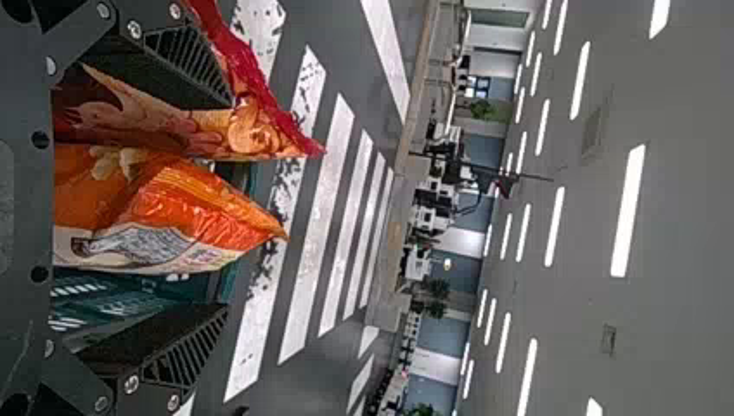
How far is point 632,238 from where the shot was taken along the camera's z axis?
132.49 inches

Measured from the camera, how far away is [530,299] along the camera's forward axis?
657.4cm

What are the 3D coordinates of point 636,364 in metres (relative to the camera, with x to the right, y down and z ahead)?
(2.104, 1.242, 2.909)

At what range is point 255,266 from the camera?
230.9 centimetres

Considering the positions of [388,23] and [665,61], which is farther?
[388,23]

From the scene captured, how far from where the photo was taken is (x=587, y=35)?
629.1cm

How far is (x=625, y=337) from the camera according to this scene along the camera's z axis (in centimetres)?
314.0

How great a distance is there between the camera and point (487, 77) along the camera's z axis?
15.773 meters

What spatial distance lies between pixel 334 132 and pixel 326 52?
696 mm

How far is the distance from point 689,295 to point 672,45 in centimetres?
232.4

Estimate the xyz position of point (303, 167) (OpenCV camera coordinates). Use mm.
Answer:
(-457, -281, 2712)

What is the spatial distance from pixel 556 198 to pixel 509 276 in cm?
328.7

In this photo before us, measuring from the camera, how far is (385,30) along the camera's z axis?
410.4 centimetres

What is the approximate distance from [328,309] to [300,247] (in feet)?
4.458

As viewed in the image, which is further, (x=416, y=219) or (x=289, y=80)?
(x=416, y=219)

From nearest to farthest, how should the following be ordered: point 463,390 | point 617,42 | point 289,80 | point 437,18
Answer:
point 289,80 < point 617,42 < point 437,18 < point 463,390

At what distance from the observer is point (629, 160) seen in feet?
12.134

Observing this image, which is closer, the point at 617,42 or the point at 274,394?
the point at 274,394

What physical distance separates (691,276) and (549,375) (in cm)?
288.2

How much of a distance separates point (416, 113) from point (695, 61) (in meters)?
4.030

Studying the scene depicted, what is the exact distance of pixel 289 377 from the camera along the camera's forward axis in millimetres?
3293

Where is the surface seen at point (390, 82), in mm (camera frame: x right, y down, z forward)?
(297, -1593, 4822)

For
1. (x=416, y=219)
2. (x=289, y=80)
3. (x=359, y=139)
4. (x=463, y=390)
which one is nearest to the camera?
(x=289, y=80)
